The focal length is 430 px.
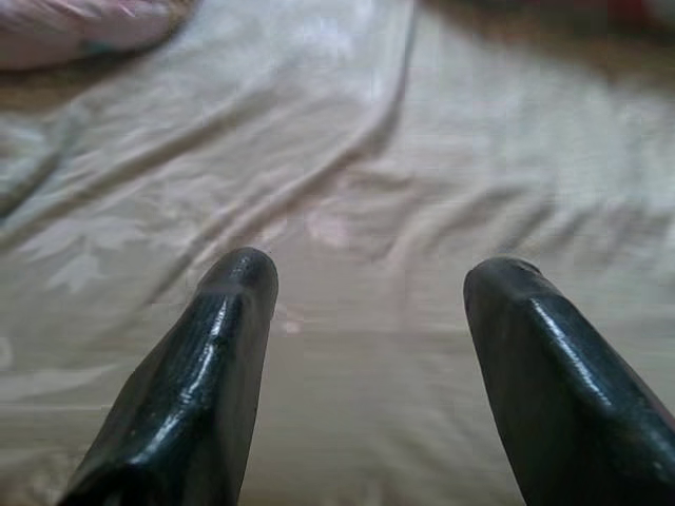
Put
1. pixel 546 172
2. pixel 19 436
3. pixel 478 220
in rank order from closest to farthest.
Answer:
pixel 19 436
pixel 478 220
pixel 546 172

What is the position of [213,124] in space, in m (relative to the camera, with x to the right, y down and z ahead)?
(-0.113, -0.118, 0.393)

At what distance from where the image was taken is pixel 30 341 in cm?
25.6

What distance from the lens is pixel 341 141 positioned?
0.405 m

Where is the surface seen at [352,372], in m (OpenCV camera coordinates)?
(0.010, 0.077, 0.274)

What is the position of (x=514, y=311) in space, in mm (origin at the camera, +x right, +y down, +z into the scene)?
(32, 11, 77)

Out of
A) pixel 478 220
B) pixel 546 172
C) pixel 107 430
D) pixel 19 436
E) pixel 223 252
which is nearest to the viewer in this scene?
pixel 107 430

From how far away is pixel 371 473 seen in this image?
24.4 cm

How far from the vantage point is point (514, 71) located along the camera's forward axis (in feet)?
1.783

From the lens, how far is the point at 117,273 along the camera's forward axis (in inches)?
11.42

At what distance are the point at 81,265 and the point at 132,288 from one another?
1.57 inches

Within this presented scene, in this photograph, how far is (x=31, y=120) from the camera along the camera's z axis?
0.357m

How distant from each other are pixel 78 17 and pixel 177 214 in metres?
0.211

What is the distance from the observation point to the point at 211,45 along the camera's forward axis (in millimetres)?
471

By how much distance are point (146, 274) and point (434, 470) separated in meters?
0.224

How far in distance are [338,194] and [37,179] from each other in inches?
9.14

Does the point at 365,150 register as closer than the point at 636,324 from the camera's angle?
No

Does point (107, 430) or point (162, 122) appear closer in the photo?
point (107, 430)

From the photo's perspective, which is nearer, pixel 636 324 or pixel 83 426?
pixel 83 426

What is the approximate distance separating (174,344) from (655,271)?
42.0 cm

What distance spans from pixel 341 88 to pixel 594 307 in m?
0.323

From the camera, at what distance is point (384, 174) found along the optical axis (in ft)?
1.271

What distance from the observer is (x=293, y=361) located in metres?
0.273
